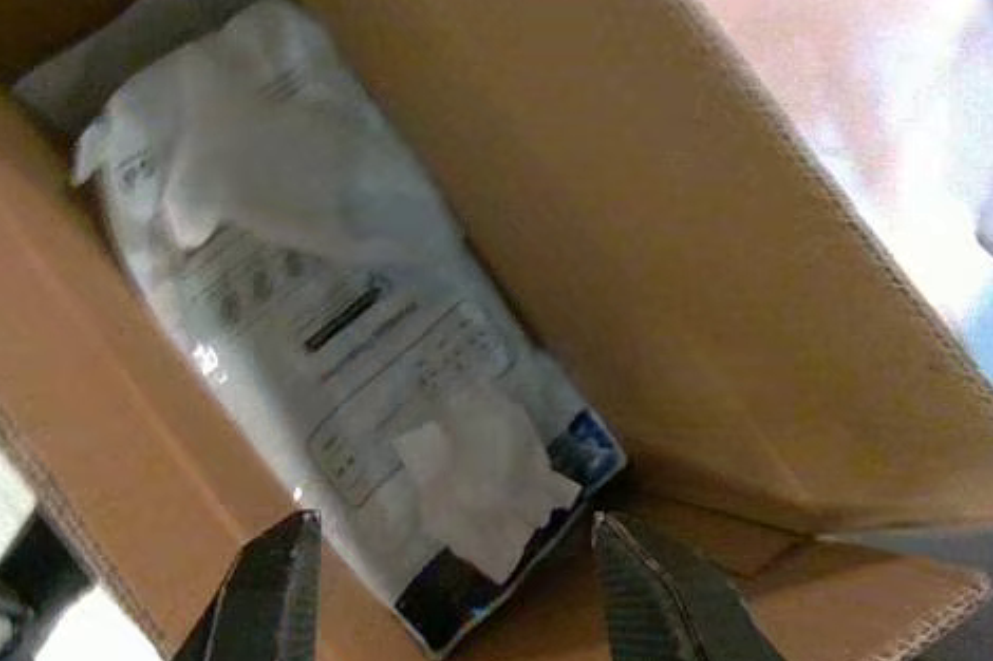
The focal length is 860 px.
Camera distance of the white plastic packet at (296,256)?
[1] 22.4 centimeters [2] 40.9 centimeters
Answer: [2]
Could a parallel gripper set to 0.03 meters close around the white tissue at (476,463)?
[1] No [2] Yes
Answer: [1]
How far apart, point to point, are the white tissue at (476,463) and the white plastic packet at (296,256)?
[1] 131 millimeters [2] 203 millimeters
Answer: [1]
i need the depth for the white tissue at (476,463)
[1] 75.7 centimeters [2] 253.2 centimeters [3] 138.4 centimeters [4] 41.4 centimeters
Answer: [4]
